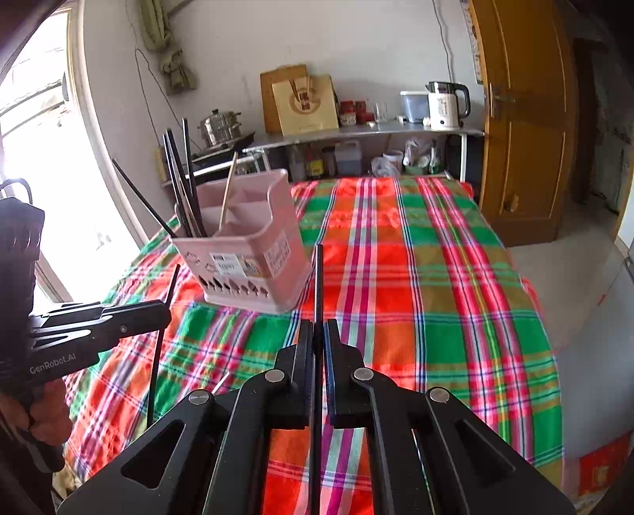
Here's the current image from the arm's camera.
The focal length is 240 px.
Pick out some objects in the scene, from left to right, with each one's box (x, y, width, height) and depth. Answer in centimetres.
plaid tablecloth: [65, 177, 497, 337], 28.2 cm
pink plastic utensil holder: [172, 170, 139, 144], 24.2 cm
stainless steel pot: [199, 109, 42, 38], 119.2 cm
wooden cutting board: [260, 64, 48, 70], 137.3 cm
beige cardboard box: [273, 75, 65, 61], 109.1 cm
clear drinking glass: [373, 102, 16, 20], 119.2 cm
white electric kettle: [427, 81, 43, 49], 78.6 cm

